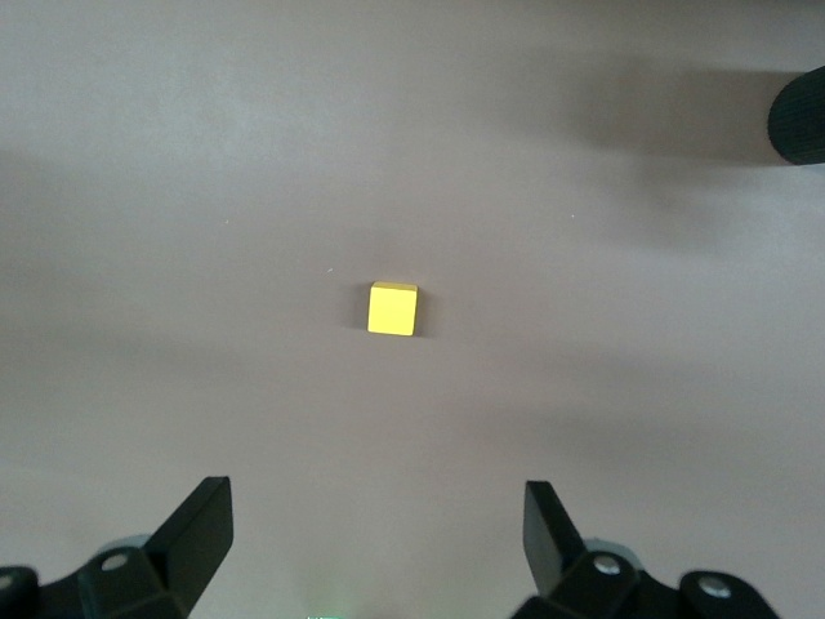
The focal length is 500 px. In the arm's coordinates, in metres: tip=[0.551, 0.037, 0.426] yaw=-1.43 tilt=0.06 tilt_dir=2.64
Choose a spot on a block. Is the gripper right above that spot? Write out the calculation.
Block: at (392, 310)
Spot straight below the gripper: (415, 307)
Gap right in the image ≈ -0.025 m
Gap up in the image ≈ -0.003 m
Image right, in the arm's axes = (cos(yaw), sin(yaw)) = (cos(-1.43), sin(-1.43)) = (0.140, -0.990)
Image up, in the arm's axes = (-sin(yaw), cos(yaw)) = (0.990, 0.140)
Move = gap right × image right + gap up × image up = -0.025 × (0.140, -0.990) + (-0.003) × (0.990, 0.140) = (-0.006, 0.024) m
Target = tip + move = (0.551, 0.037) + (-0.006, 0.024) = (0.545, 0.061) m
Length of the move = √((-0.006)² + 0.024²) = 0.025 m
Lined up (within 0.02 m)? 0.025 ≥ 0.02, so no
